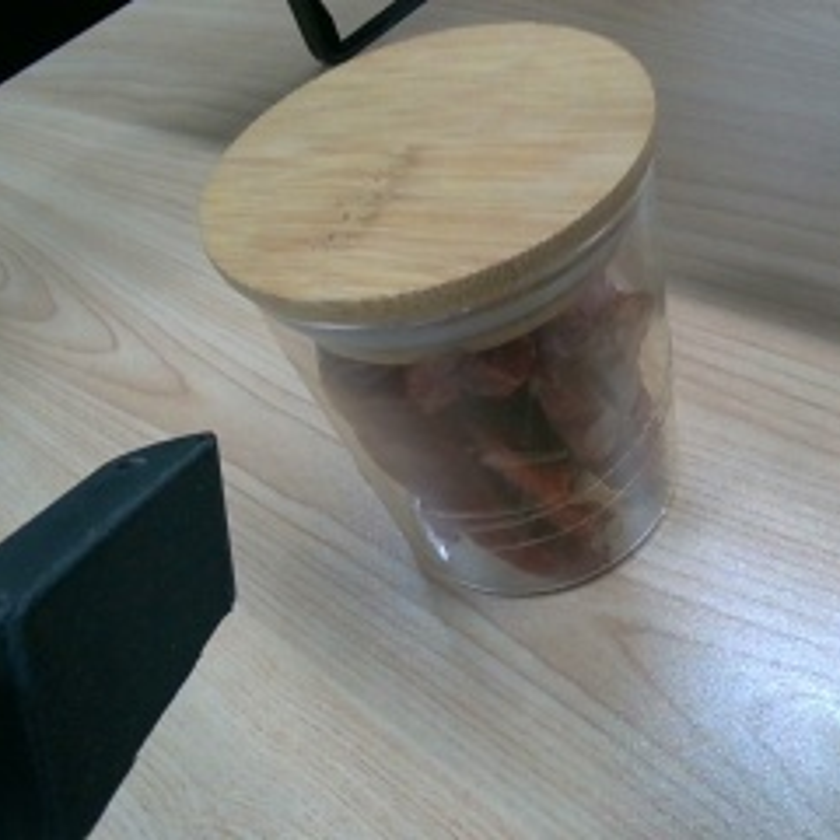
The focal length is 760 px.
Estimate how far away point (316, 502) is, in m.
0.148
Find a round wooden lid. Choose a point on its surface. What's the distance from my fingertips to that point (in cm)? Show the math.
Where the fingertips would meet: at (573, 464), depth ≈ 11.2 cm
Round wooden lid: at (418, 183), depth ≈ 8.3 cm
Forward = object depth − fingertip depth = 8.3 − 11.2 = -2.9 cm
Right of the fingertips ≈ -1.9 cm
Down from the fingertips ≈ -3.2 cm
Distance = √(forward² + right² + down²) = √((-2.9)² + (-1.9)² + (-3.2)²) = 4.7 cm
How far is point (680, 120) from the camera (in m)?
0.201
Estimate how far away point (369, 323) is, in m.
0.076
